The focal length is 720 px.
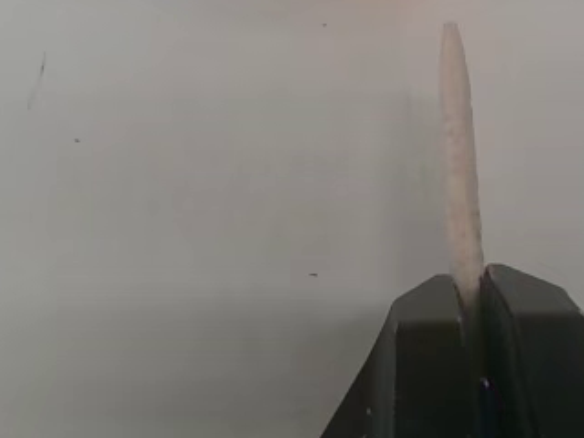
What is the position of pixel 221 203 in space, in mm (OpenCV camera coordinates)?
(-12, -3, 132)

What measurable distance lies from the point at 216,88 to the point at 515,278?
0.07 meters

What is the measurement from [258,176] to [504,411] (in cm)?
7.3

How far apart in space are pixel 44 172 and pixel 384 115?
0.06 m

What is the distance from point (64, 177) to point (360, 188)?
5.4 cm

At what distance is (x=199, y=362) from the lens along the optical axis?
0.408 feet

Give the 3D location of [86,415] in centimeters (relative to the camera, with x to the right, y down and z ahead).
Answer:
(-3.4, 3.3, 12.5)

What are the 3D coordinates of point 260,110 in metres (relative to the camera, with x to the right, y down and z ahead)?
(-0.006, -0.020, 0.136)

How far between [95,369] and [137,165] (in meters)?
0.04

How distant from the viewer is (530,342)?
7.0cm

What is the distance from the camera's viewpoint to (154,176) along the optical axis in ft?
0.45

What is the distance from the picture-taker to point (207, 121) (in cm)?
13.7

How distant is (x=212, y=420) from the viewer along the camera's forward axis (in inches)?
4.76

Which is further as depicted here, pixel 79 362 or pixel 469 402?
pixel 79 362

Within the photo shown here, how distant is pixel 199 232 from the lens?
13.1 centimetres

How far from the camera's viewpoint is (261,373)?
12.2 cm

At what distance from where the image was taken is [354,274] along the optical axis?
0.12 meters

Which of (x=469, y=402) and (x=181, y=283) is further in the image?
(x=181, y=283)

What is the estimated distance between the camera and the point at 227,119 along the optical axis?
137 millimetres
